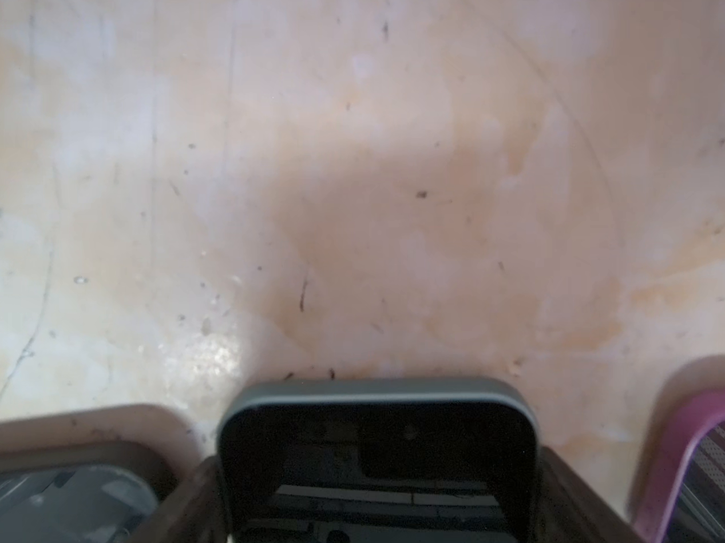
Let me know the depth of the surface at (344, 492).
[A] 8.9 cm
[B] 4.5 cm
A
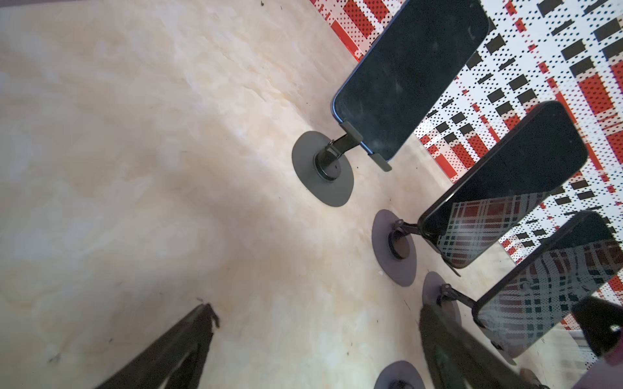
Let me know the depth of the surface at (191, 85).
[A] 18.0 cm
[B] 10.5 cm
A
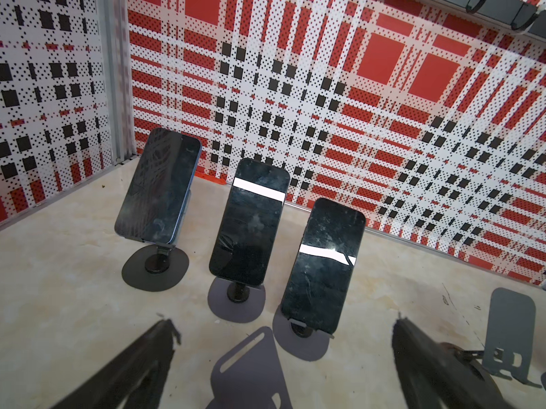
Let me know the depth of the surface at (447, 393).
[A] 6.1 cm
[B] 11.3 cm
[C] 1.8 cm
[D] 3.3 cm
A
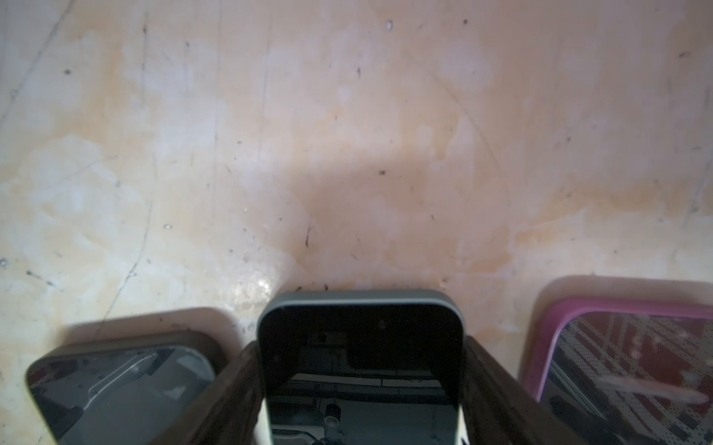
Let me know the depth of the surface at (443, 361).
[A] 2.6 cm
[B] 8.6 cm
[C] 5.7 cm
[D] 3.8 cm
B
